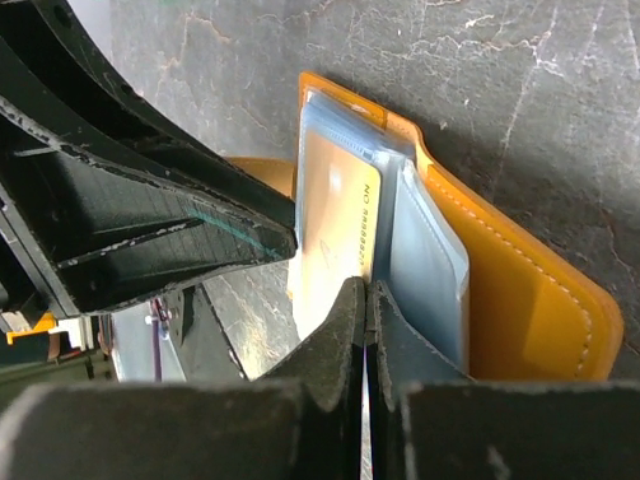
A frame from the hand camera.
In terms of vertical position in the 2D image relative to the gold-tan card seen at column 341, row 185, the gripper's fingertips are further down.
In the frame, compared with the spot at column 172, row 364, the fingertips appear higher.
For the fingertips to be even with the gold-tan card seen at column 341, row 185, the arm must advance 28 millimetres.
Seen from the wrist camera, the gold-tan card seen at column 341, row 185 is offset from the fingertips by 7 millimetres left.
